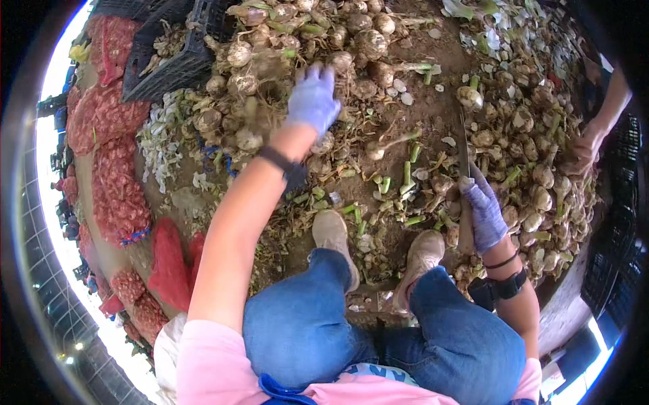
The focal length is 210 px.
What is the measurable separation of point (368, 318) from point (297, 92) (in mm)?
511

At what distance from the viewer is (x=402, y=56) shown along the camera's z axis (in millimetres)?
388

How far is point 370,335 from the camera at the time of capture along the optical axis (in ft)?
1.28

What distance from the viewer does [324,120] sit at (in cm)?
30.1

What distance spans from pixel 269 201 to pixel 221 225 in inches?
2.97

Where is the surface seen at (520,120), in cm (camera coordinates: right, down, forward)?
(40.5, -17.5, 28.5)

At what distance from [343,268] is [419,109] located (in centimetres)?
41.0

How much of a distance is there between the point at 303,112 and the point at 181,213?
0.76 metres

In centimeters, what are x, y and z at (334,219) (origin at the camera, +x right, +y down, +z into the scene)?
(0.1, 4.7, 53.1)

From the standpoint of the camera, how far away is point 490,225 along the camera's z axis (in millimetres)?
227

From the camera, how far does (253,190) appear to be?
256 millimetres

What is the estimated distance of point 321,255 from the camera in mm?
427

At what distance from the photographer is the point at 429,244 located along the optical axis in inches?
19.04

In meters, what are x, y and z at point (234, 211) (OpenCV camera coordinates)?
(-0.127, 0.014, 0.243)

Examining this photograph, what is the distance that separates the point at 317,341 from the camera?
0.544 feet

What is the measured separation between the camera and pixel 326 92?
0.975ft

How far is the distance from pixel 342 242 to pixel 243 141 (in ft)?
1.10

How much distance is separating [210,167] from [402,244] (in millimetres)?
664
